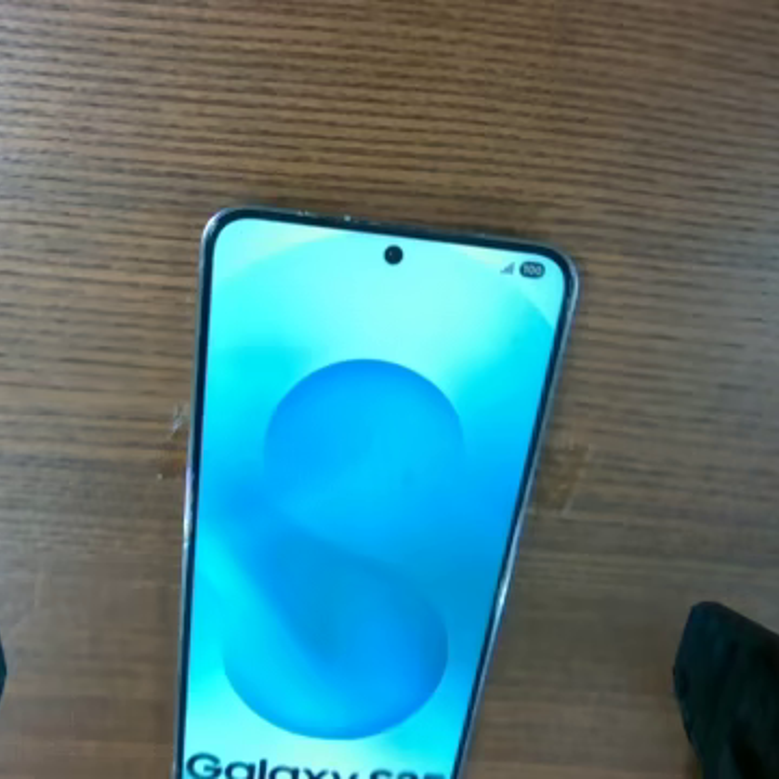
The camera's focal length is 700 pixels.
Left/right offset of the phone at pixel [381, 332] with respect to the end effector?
right: 0.7 cm
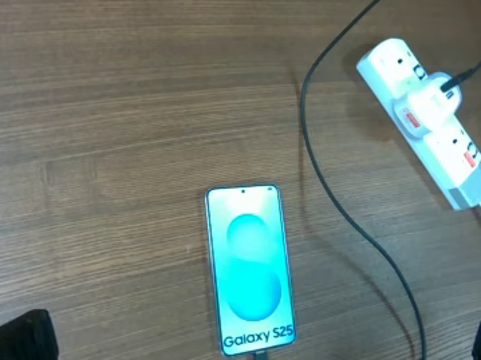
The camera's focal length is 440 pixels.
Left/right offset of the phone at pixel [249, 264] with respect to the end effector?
left: 1.8 cm
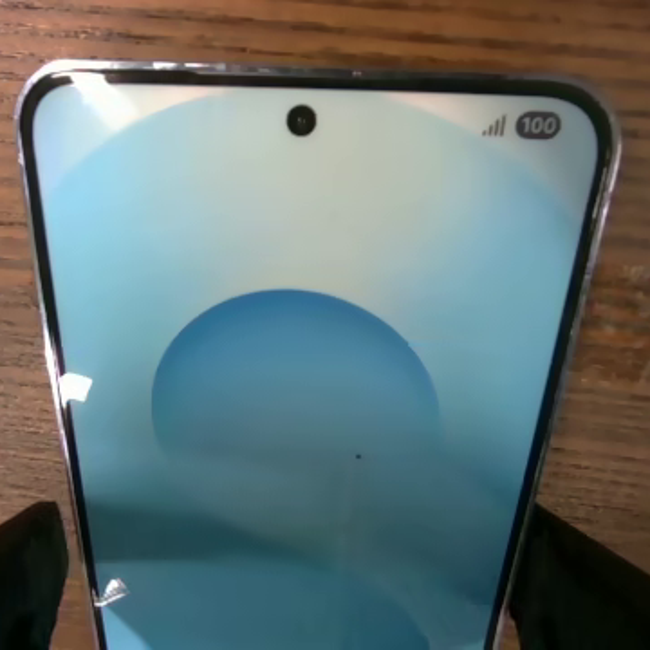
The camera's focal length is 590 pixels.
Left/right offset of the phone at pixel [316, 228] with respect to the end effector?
right: 0.4 cm
